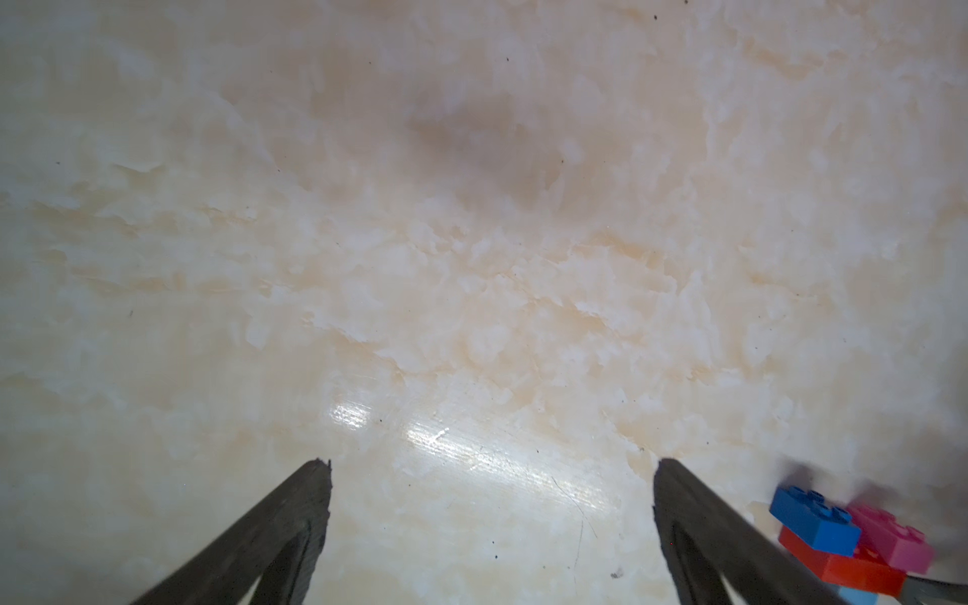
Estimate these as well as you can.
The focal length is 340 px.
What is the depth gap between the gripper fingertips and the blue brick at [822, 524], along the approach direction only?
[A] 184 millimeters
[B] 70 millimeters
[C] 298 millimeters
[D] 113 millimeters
B

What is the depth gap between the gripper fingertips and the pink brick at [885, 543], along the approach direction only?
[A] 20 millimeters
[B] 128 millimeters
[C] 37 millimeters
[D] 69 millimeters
D

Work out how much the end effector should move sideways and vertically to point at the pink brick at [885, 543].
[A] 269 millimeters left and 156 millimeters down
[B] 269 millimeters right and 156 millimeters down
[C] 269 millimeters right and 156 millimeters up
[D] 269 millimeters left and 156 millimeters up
B

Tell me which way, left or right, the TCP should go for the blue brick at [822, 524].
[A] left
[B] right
B

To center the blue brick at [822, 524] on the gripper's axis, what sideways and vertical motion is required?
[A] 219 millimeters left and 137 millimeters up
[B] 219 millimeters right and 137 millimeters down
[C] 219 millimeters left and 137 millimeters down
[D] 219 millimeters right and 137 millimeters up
B

